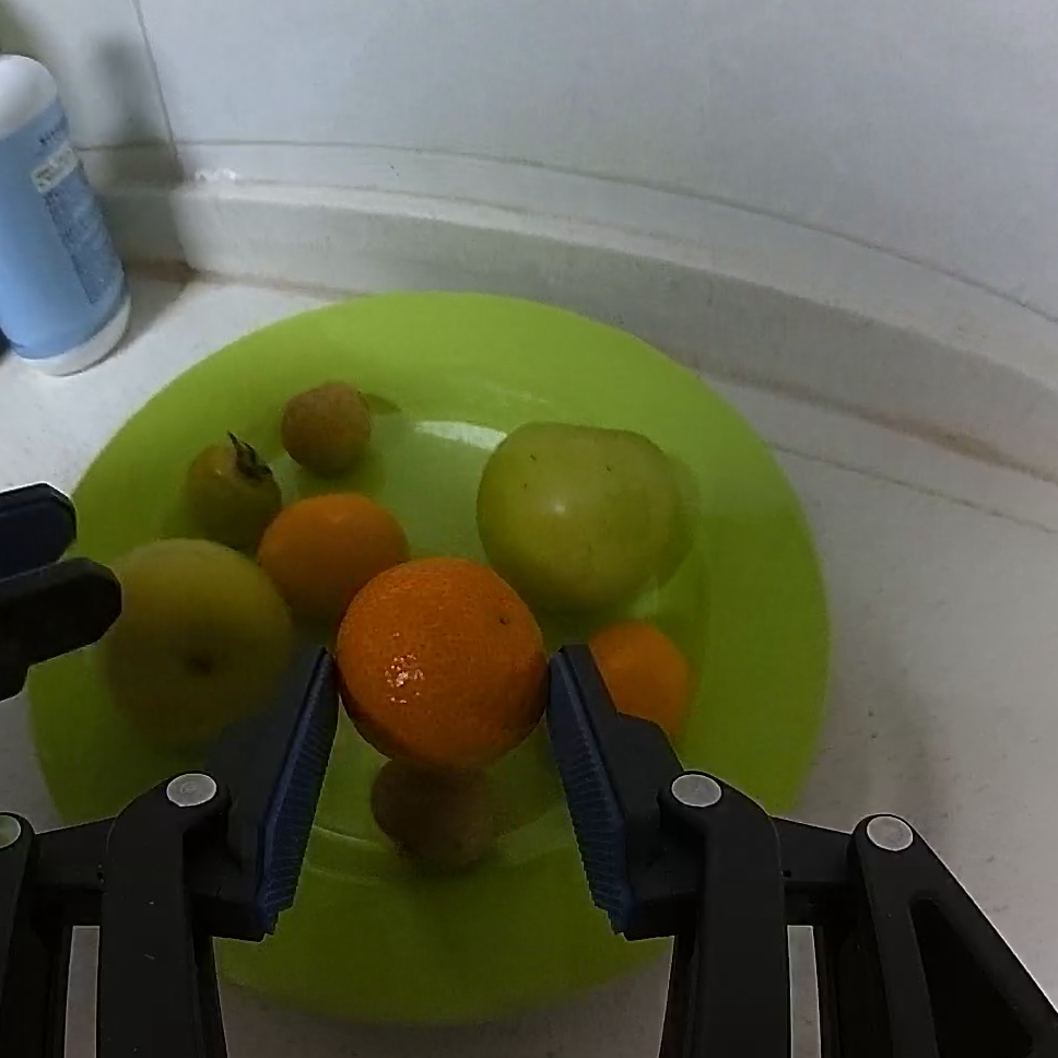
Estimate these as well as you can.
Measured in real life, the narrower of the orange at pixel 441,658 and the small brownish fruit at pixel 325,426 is the small brownish fruit.
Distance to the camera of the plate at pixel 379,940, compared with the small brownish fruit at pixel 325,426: closer.
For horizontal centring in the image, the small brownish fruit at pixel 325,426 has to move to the right.
